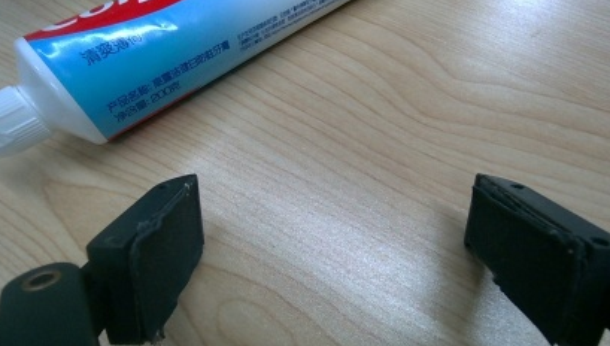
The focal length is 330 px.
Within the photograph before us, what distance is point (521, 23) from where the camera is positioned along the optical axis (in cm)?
15.0

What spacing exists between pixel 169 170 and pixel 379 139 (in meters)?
0.078

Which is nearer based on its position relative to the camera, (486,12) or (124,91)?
(124,91)

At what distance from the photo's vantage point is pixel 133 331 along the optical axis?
60 millimetres

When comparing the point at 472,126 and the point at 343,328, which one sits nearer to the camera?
the point at 343,328

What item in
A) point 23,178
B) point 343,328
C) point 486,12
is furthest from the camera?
point 486,12

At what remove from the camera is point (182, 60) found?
4.33 inches

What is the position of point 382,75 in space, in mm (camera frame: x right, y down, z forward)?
(33, -41, 136)

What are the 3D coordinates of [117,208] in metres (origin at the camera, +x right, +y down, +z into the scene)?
(-0.064, 0.012, 0.110)

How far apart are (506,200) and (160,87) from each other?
0.108m

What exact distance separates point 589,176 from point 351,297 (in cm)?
9.6

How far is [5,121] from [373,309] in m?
0.122

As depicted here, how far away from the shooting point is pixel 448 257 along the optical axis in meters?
0.101

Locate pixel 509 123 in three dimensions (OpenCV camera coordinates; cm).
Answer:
(7.9, -1.9, 12.4)

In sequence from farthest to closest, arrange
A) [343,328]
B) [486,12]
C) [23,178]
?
[486,12] > [23,178] > [343,328]

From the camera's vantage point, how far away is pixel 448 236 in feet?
0.342

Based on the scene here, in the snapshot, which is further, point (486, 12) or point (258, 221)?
point (486, 12)

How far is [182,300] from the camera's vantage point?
0.096 metres

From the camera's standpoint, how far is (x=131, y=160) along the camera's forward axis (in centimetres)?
11.8

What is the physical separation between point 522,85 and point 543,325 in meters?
0.105

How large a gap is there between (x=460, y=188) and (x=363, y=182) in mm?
33

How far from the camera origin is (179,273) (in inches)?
3.02

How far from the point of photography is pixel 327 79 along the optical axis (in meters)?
0.135
